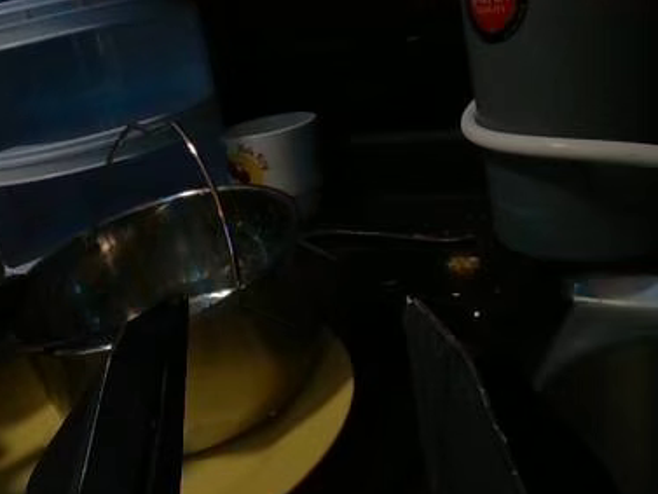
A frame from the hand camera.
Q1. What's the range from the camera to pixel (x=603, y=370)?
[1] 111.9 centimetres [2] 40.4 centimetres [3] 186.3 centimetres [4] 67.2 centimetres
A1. 2

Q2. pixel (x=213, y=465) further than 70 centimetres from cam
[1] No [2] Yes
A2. 1

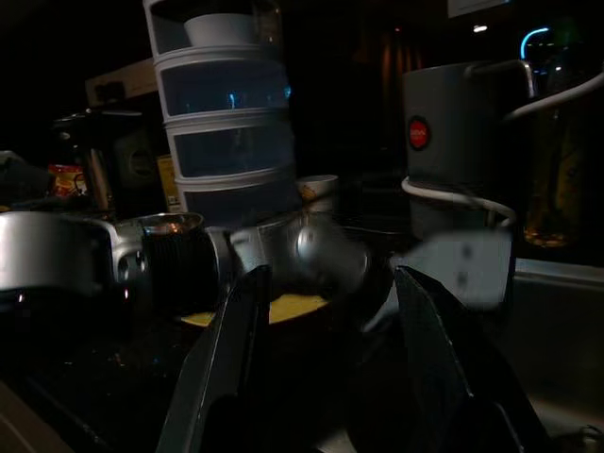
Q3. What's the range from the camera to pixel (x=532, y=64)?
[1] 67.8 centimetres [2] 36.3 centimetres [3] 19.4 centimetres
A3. 2

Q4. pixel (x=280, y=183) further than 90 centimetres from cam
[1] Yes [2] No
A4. 2

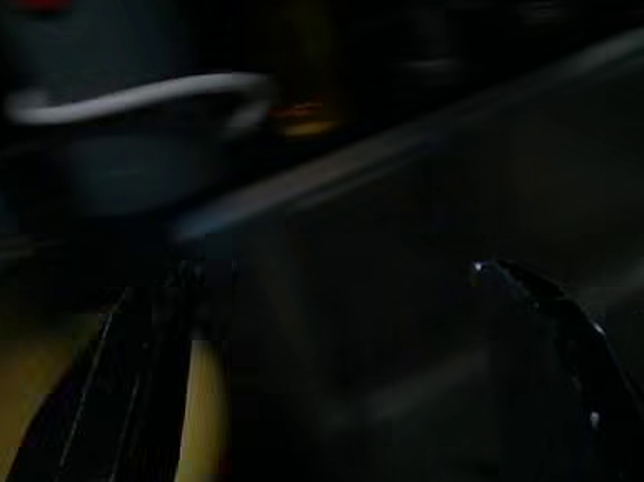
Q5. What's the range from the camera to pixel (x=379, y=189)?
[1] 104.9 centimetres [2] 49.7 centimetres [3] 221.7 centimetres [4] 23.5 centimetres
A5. 2

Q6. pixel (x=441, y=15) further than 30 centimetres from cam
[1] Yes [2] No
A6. 1

